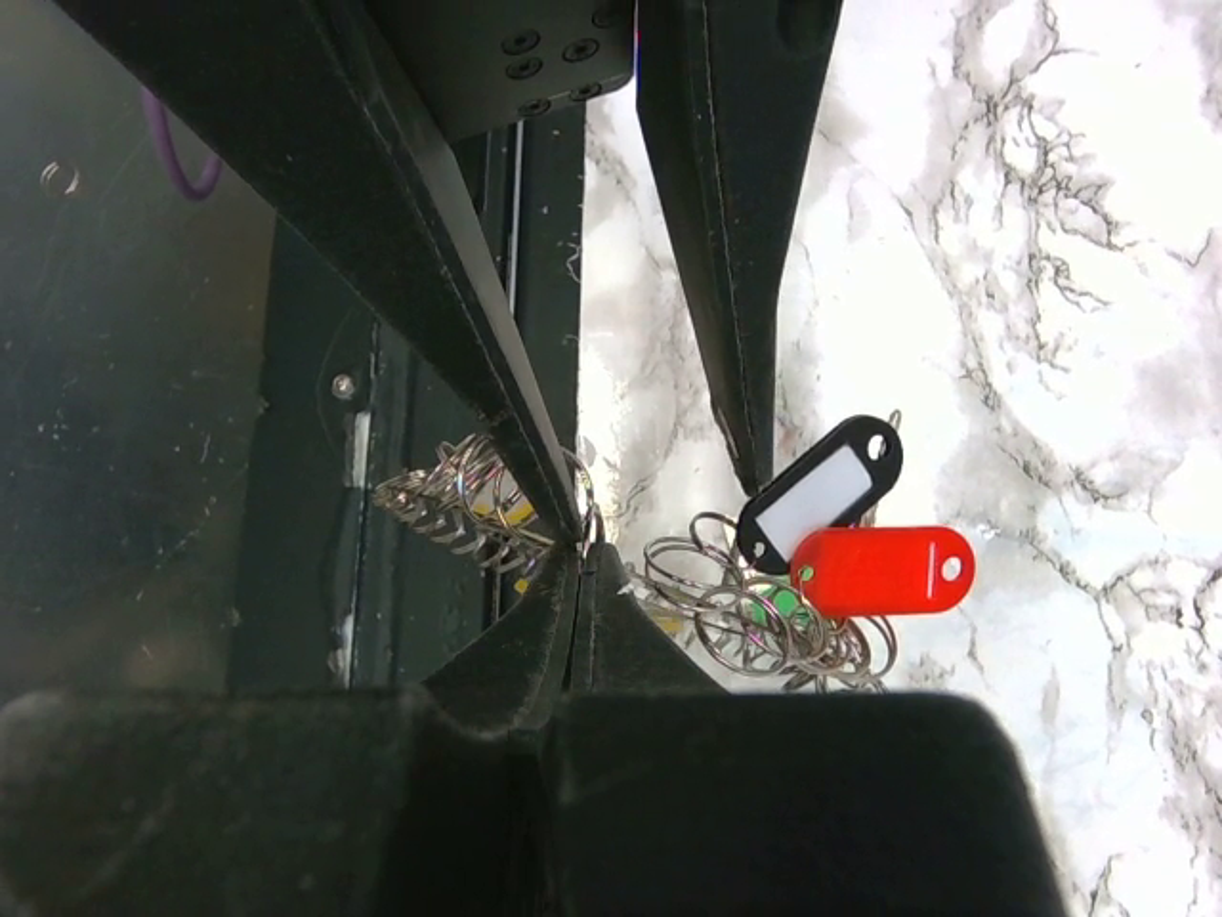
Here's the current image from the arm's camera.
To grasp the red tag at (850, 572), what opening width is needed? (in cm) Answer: 2
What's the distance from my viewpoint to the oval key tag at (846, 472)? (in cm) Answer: 18
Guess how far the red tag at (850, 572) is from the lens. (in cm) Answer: 18
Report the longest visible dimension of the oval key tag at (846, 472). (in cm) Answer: 5
